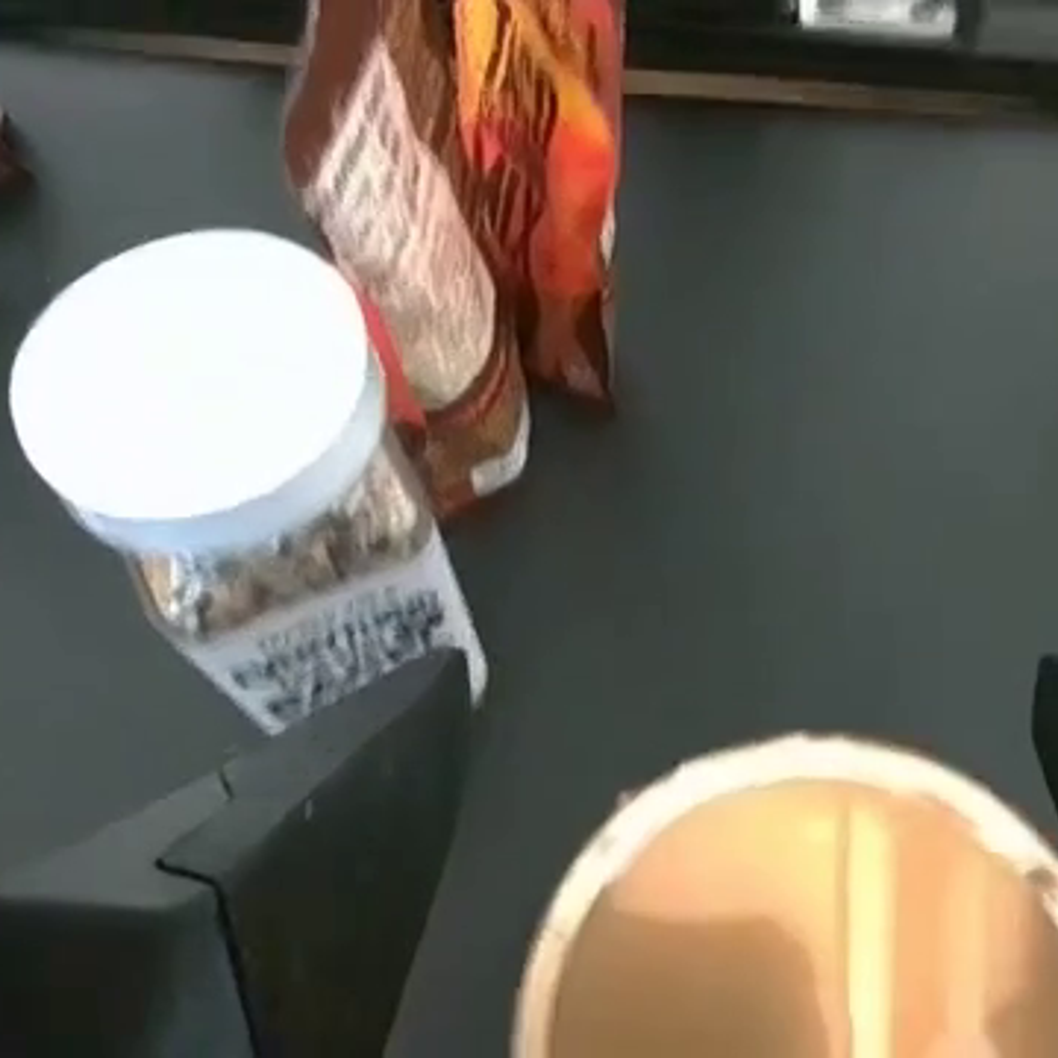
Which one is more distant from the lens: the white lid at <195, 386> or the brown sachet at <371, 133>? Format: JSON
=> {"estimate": "brown sachet"}
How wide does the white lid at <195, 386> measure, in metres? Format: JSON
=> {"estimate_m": 0.044}
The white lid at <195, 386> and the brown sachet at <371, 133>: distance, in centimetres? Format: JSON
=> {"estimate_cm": 5.8}
